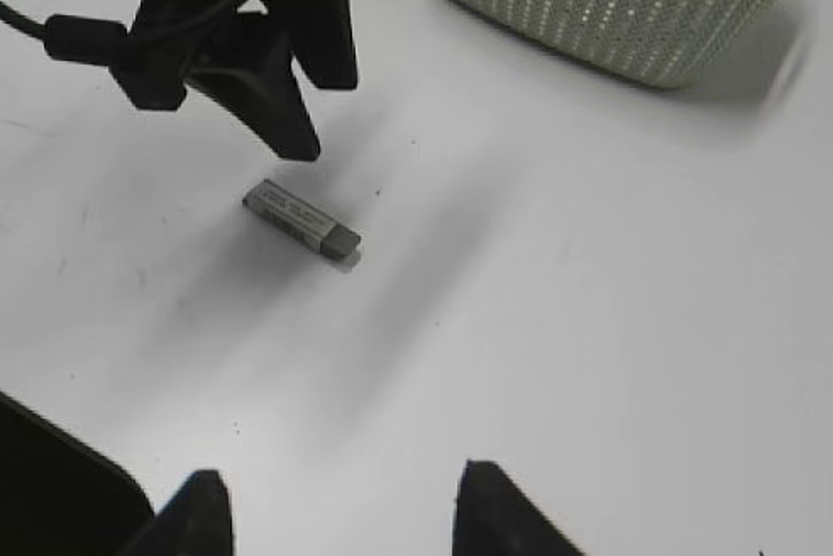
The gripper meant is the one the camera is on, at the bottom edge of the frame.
### How much further along its pointing direction must the tool tip go to reach the level of the basket at x=654, y=34?
363 millimetres.

### If the gripper were to line up with the basket at x=654, y=34, would it shift left or right?
Right.

